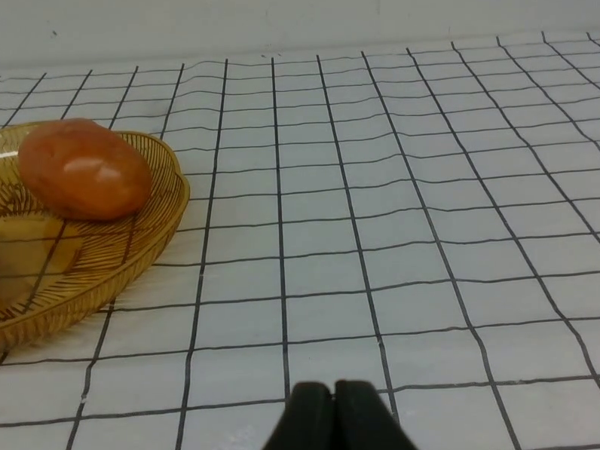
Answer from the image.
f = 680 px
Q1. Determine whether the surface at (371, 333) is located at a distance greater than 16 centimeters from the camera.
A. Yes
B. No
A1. A.

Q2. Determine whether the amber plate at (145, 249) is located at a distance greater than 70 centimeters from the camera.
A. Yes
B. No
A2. B.

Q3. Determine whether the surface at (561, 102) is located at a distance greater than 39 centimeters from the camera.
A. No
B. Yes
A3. B.

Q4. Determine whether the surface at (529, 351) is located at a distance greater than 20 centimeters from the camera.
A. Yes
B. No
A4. A.

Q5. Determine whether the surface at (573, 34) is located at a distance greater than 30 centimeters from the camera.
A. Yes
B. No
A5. A.

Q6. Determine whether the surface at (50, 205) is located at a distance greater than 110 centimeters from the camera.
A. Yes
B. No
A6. B.

